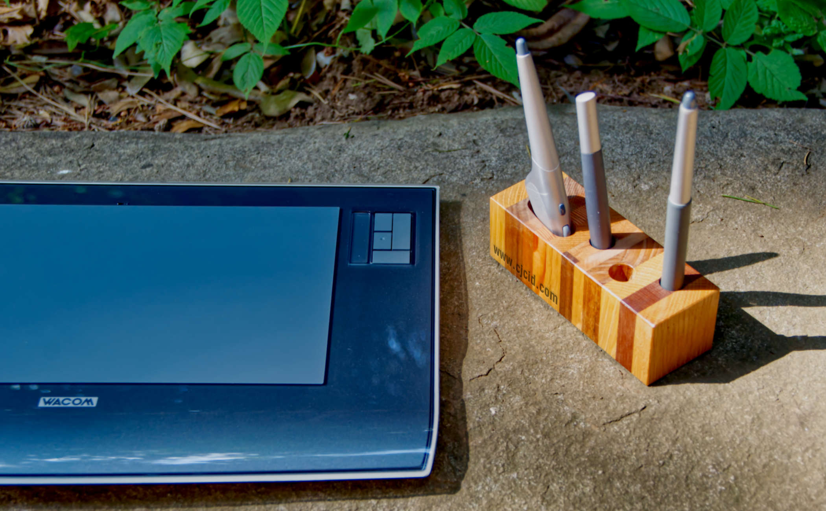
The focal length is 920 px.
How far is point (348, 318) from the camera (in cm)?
51.1
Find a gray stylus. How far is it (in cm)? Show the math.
Position in the image: (541, 152)
Opposite edges: (519, 38), (557, 234)
Size in pixels = sqrt((557 - 519)**2 + (234 - 38)**2) = 200 px
Physical size ~ 11.1 cm
Depth = focal length * physical size / size in pixels = 920 * 11.1 / 200 = 51.1 cm
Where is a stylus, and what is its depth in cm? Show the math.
Position in the image: (680, 195)
Opposite edges: (672, 289), (690, 91)
Size in pixels = sqrt((690 - 672)**2 + (289 - 91)**2) = 199 px
Physical size ~ 9.8 cm
Depth = focal length * physical size / size in pixels = 920 * 9.8 / 199 = 45.3 cm
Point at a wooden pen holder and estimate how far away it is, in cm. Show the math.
Position in the image: (606, 285)
Opposite edges: (491, 207), (705, 351)
Size in pixels = sqrt((705 - 491)**2 + (351 - 207)**2) = 258 px
Physical size ~ 14.1 cm
Depth = focal length * physical size / size in pixels = 920 * 14.1 / 258 = 50.3 cm
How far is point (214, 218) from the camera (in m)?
0.57
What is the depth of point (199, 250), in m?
0.55
